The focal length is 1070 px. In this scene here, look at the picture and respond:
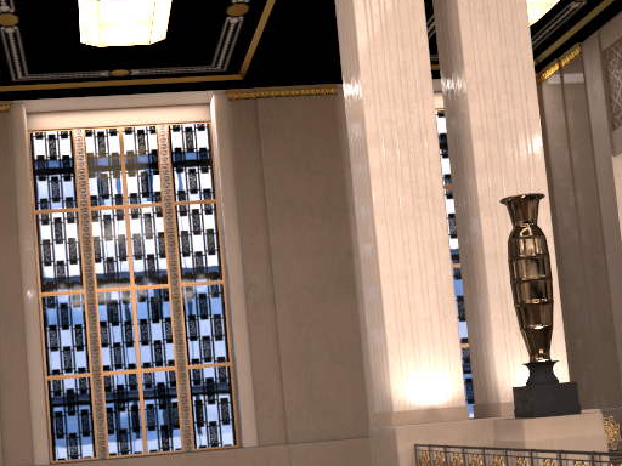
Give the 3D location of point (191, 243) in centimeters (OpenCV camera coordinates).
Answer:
(-194, 17, 1734)

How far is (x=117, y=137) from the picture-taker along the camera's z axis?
57.2 ft

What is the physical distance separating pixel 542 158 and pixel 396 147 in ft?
4.73

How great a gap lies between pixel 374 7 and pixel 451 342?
10.9 ft

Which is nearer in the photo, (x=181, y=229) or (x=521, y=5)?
(x=521, y=5)

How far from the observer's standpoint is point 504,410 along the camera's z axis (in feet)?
33.4

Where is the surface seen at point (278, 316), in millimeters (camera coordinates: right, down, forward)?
(-506, 1305, 16739)

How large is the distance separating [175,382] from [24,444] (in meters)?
2.60

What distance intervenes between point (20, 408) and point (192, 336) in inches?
118

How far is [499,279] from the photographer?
1042 cm

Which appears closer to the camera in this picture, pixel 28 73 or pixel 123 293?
pixel 28 73

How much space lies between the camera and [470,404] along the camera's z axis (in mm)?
17758

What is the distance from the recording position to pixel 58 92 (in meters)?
16.5

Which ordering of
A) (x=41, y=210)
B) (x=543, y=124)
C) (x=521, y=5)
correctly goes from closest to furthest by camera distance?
(x=521, y=5), (x=41, y=210), (x=543, y=124)

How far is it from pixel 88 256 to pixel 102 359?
1678mm

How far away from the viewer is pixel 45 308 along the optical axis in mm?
16700

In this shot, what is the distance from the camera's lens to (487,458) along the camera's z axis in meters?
7.93

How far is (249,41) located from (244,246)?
320 centimetres

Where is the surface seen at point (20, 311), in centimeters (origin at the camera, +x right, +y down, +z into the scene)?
(-444, 119, 1601)

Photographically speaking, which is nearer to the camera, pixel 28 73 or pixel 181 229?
pixel 28 73

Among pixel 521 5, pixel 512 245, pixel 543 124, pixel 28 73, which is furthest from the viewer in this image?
pixel 543 124

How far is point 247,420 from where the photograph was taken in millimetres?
16418

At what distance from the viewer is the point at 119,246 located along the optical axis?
56.1 ft
